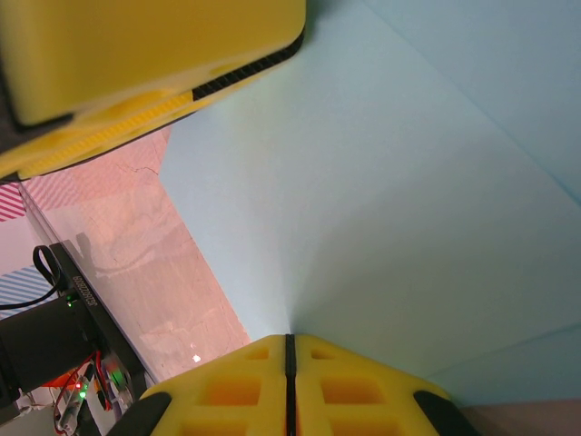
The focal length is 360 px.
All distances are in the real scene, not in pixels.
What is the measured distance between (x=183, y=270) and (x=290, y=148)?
8.2 centimetres

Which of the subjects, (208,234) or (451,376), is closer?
(451,376)

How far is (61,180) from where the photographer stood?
259mm

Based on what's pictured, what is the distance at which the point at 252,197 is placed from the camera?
0.089 metres

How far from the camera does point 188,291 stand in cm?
14.1

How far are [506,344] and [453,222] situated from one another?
0.020 meters

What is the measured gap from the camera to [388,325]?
2.72 inches

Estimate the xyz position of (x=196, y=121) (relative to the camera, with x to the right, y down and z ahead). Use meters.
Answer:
(-0.025, -0.027, 0.098)

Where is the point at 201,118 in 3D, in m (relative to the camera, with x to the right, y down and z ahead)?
(-0.022, -0.027, 0.095)

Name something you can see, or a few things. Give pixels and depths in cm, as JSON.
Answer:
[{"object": "sheet", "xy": [390, 200], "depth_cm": 6.0}]

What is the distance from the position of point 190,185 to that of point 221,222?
1.8cm

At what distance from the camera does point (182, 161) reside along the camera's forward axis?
111 mm

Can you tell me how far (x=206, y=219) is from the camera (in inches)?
4.36

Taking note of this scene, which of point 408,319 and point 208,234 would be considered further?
point 208,234

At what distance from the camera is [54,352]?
0.280 m

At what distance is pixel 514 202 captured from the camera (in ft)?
0.152

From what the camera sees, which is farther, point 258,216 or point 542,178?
point 258,216

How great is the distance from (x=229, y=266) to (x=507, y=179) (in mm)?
81
